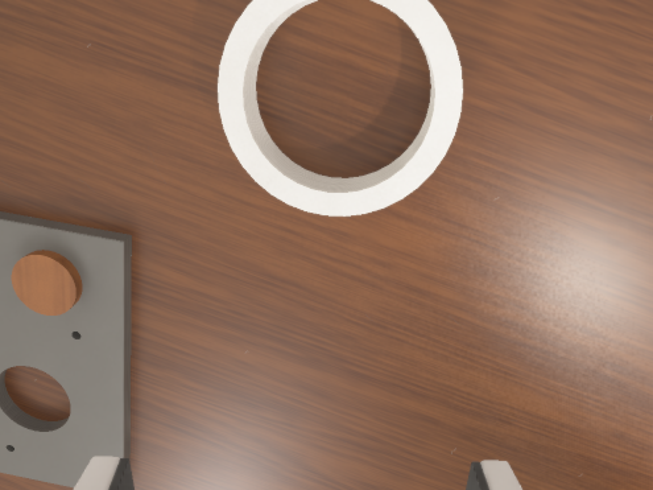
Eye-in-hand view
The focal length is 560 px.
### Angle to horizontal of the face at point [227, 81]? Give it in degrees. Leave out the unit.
0

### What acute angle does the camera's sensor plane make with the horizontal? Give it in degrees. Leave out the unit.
23

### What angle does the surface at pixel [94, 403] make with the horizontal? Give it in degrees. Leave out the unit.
0

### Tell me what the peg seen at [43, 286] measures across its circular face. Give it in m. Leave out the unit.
0.034

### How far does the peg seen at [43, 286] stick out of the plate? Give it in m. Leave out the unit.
0.006

